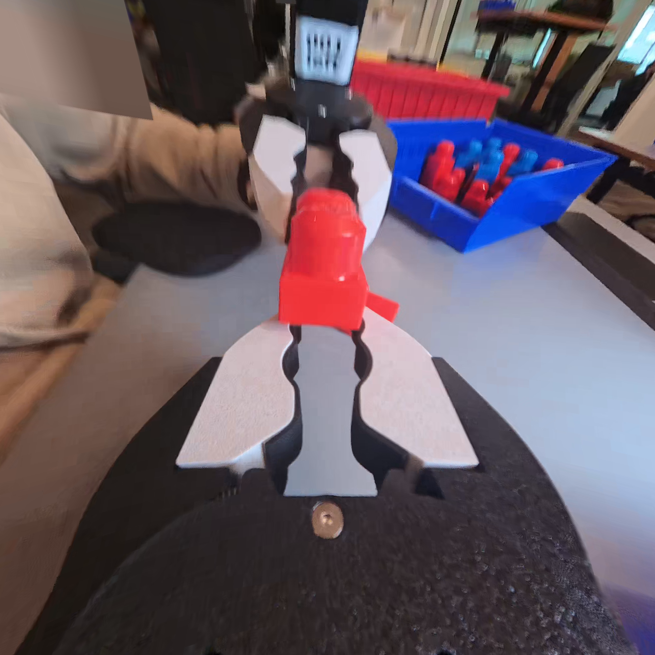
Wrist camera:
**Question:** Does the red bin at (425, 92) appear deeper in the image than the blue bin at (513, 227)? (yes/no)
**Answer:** yes

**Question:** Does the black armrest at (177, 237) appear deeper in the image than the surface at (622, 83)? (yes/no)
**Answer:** no

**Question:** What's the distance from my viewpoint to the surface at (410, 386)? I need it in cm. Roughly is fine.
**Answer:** 8

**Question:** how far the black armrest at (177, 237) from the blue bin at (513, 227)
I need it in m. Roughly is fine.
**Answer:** 0.44

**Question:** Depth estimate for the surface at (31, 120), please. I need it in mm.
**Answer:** 249

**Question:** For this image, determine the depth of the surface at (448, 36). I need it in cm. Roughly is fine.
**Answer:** 339

